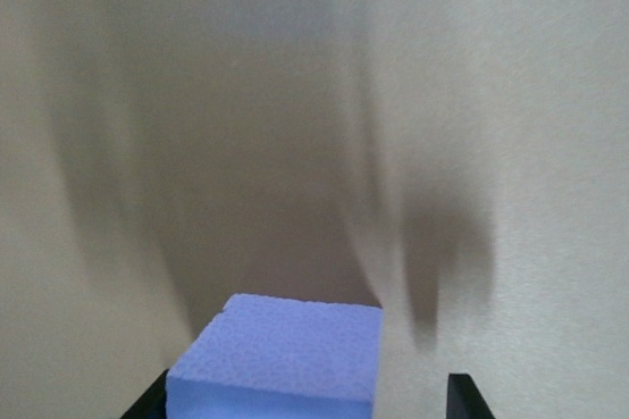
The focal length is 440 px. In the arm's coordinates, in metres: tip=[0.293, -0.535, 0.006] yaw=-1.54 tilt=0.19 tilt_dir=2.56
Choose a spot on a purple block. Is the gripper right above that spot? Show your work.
Purple block: at (282, 390)
Going straight down, the gripper lands at: (318, 396)
Gap right in the image ≈ -0.002 m
Gap up in the image ≈ 0.030 m
Image right, in the arm's axes = (cos(yaw), sin(yaw)) = (cos(-1.54), sin(-1.54)) = (0.031, -1.000)
Image up, in the arm's axes = (-sin(yaw), cos(yaw)) = (1.000, 0.031)
Move = gap right × image right + gap up × image up = -0.002 × (0.031, -1.000) + 0.030 × (1.000, 0.031) = (0.030, 0.003) m
Target = tip + move = (0.293, -0.535) + (0.030, 0.003) = (0.323, -0.532) m
Length of the move = √(0.030² + 0.003²) = 0.030 m
Lined up (within 0.02 m)? 0.030 ≥ 0.02, so no
